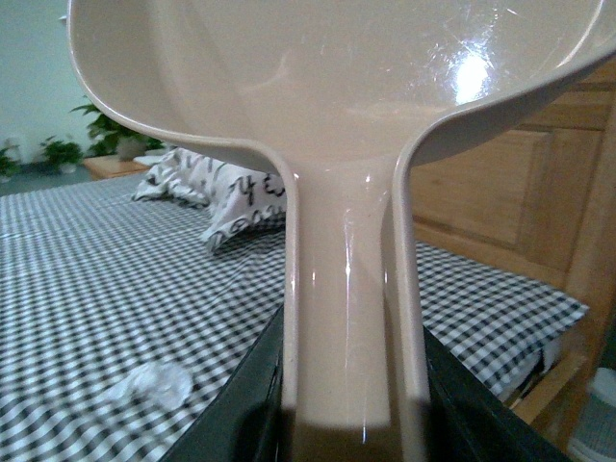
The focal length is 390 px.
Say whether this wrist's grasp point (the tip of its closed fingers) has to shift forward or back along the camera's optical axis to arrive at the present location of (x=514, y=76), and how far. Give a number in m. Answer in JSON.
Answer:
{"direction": "forward", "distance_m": 0.052}

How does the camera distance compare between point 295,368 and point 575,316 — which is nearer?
point 295,368

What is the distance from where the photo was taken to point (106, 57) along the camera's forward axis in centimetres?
16.9

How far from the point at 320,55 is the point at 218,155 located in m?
0.096

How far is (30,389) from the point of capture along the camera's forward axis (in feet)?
1.357

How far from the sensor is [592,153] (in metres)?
0.585

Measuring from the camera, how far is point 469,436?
63mm

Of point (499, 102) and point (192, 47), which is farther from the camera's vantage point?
point (192, 47)

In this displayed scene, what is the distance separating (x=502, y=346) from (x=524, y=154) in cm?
34.6

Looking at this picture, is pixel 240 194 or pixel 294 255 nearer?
pixel 294 255

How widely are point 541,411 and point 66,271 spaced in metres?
0.812

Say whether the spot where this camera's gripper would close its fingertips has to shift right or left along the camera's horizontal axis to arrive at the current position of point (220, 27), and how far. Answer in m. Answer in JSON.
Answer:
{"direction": "left", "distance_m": 0.054}

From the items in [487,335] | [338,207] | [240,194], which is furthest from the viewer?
[240,194]

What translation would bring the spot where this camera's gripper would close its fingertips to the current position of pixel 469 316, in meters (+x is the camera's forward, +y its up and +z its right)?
(0.469, -0.098, 0.233)

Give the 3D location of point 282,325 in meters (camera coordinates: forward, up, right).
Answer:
(0.091, -0.021, -0.006)

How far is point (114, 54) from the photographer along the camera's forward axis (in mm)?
174

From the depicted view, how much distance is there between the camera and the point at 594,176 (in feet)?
1.931

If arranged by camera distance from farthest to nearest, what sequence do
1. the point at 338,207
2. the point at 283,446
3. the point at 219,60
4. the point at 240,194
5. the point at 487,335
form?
the point at 240,194 > the point at 487,335 > the point at 219,60 > the point at 338,207 > the point at 283,446

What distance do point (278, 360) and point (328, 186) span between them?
4.9 cm

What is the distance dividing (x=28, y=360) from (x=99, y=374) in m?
0.105

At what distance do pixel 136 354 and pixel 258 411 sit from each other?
0.485 m

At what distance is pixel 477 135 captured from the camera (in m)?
0.104

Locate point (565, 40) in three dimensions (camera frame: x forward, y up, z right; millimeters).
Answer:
(147, 75, 100)

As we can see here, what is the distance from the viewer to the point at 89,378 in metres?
0.433

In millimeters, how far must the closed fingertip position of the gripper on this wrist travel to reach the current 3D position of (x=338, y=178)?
37

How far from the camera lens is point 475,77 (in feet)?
0.523

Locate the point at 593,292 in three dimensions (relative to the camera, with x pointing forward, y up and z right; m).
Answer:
(0.606, -0.089, 0.455)
